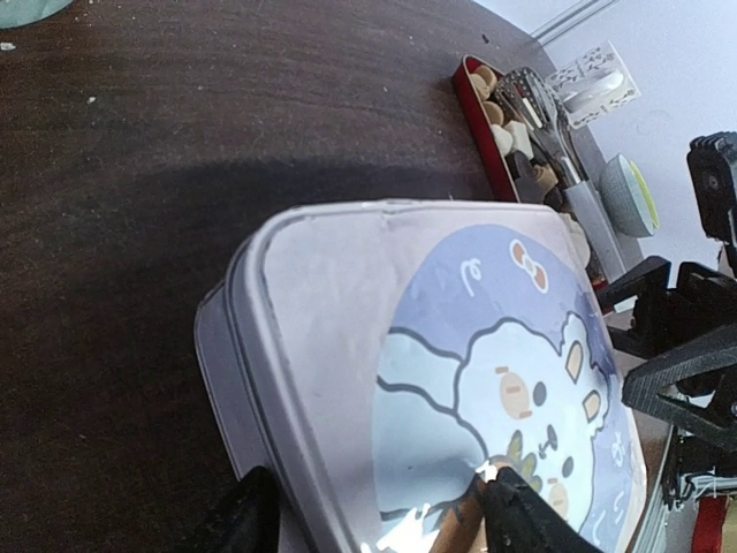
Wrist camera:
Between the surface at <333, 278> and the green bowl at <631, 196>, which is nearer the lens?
The surface at <333, 278>
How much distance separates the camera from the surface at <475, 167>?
Around 26.3 centimeters
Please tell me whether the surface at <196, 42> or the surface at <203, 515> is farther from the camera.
The surface at <196, 42>
